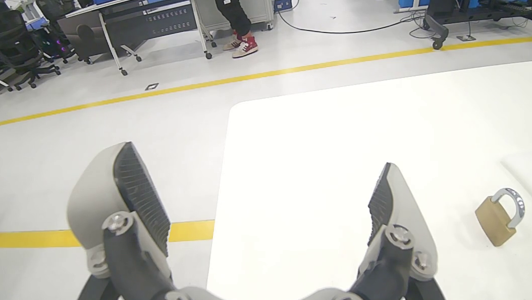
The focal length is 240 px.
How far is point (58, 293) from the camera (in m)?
1.103
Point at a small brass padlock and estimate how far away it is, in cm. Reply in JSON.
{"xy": [496, 219], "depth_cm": 24.1}
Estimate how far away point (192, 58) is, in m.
2.700
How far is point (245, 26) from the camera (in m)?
2.433
